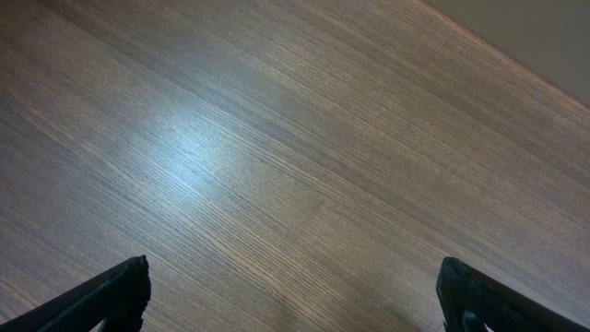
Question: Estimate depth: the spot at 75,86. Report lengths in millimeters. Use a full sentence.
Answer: The camera is separated from the spot at 75,86 by 313 mm.

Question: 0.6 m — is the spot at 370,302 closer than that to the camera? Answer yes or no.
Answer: yes

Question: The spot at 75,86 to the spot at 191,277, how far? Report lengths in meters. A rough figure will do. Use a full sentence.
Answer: The Euclidean distance from the spot at 75,86 to the spot at 191,277 measures 0.23 m.

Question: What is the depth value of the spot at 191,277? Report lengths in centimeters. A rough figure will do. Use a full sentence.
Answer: The estimated depth of the spot at 191,277 from the camera is 28 cm.

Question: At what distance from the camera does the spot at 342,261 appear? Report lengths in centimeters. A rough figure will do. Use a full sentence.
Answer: Along the camera's viewing axis, the spot at 342,261 is 30 cm out.

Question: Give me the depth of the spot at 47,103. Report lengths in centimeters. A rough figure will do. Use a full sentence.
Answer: The range from the camera to the spot at 47,103 is 31 cm.

